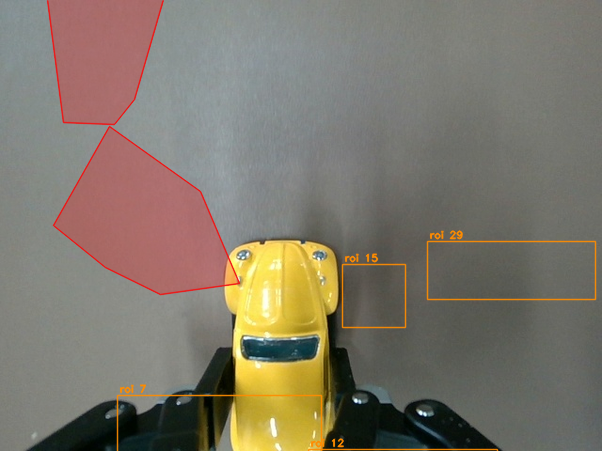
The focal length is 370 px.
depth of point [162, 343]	17.3 centimeters
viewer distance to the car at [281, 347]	13.7 centimeters
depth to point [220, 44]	15.9 centimeters
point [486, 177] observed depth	16.0 centimeters
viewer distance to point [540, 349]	16.5 centimeters
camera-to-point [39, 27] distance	16.2 centimeters
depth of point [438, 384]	16.9 centimeters
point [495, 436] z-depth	17.0 centimeters
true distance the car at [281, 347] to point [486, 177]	11.4 centimeters
